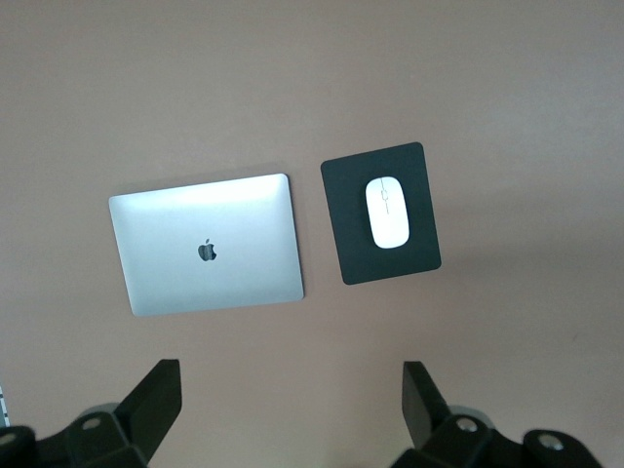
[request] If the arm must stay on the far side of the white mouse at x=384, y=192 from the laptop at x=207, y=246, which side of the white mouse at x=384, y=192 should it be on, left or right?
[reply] right
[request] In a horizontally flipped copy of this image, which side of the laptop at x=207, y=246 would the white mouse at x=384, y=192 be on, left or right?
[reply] left
